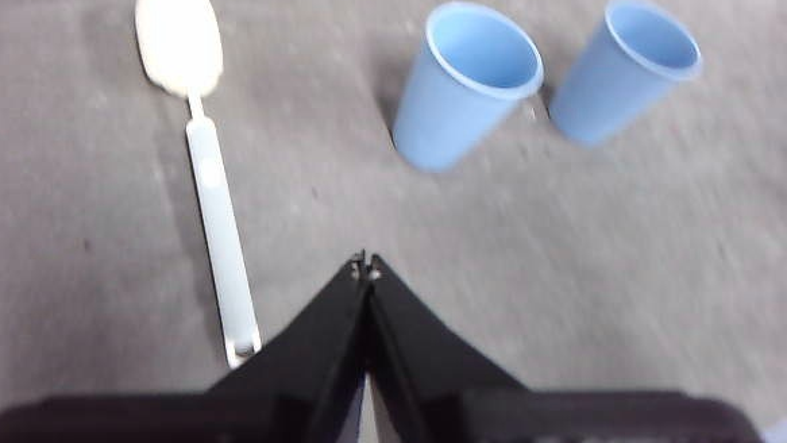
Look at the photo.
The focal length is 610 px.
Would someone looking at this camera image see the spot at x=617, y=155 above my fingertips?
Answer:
yes
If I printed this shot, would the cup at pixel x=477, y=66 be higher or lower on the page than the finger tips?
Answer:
higher
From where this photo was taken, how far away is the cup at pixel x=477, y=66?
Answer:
approx. 452 mm
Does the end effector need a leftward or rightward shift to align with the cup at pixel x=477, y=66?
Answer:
right
